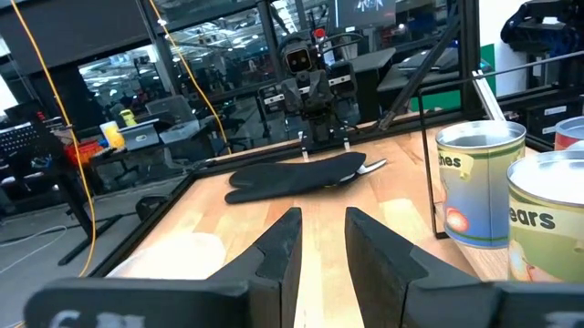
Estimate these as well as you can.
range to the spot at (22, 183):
211 centimetres
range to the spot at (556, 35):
69 centimetres
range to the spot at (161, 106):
308 centimetres
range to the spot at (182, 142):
205 centimetres
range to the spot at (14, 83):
286 centimetres
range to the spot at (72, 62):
310 centimetres
